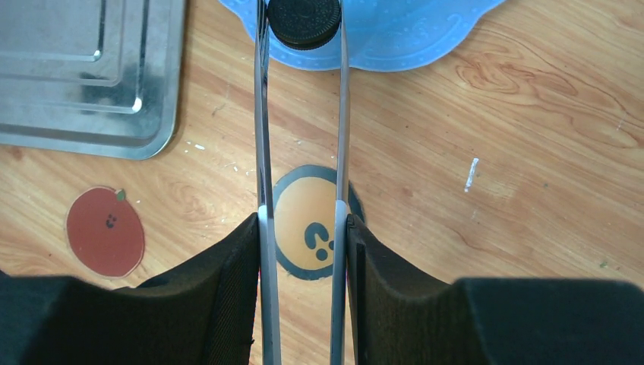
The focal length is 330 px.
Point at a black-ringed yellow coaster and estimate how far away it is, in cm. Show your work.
Location: (304, 189)
Opposite edges: (301, 278), (305, 165)
Size in the image = sqrt((305 - 301)^2 + (278 - 165)^2) = 113 px
Real size ≈ 9.2 cm
Distance from the camera = focal length * real size / size in the image = 330 * 9.2 / 113 = 26.9 cm
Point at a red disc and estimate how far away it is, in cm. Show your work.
Location: (105, 239)
Opposite edges: (82, 194), (128, 272)
Size in the image = sqrt((128 - 82)^2 + (272 - 194)^2) = 91 px
Real size ≈ 8.6 cm
Distance from the camera = focal length * real size / size in the image = 330 * 8.6 / 91 = 31.2 cm
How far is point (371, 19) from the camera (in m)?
0.244
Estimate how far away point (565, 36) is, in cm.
22.5
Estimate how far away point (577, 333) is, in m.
0.031
